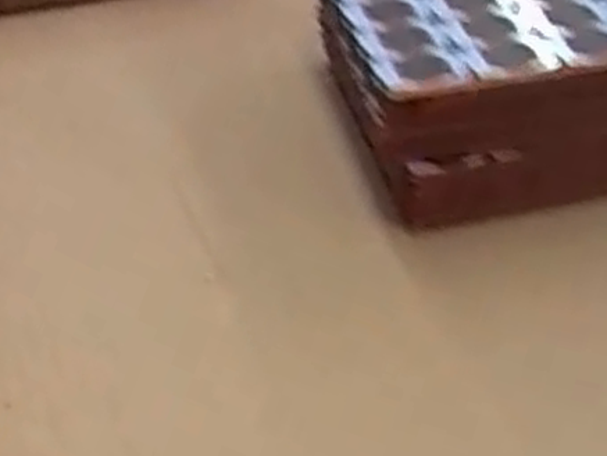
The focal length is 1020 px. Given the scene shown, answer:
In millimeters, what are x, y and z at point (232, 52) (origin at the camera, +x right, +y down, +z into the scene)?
(-32, -80, 464)

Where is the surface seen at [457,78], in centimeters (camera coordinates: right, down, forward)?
(4.9, -4.8, 33.2)

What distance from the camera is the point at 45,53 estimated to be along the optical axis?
46.5 cm

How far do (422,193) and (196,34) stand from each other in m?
0.17

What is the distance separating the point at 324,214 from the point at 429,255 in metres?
0.04

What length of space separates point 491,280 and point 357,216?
0.177 feet

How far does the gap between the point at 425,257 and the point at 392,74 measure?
7.5cm

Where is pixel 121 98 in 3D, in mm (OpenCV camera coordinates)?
(-80, -57, 443)

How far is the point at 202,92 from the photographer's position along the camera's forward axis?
17.44 inches

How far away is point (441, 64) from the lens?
0.34m

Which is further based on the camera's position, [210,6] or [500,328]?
[210,6]

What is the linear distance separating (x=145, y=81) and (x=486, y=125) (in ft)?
0.57

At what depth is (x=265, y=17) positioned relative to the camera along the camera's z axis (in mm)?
481

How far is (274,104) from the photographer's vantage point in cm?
43.2

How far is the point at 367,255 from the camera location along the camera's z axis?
0.38 metres

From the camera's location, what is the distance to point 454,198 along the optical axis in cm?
36.8

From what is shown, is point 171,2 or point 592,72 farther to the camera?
point 171,2

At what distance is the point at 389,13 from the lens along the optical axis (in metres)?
0.36

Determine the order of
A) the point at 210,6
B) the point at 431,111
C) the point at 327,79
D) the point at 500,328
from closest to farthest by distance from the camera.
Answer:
1. the point at 431,111
2. the point at 500,328
3. the point at 327,79
4. the point at 210,6

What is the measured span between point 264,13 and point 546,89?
0.611 feet

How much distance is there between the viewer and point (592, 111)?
355mm

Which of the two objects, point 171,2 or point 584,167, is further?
point 171,2

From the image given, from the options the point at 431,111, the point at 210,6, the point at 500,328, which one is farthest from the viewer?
the point at 210,6
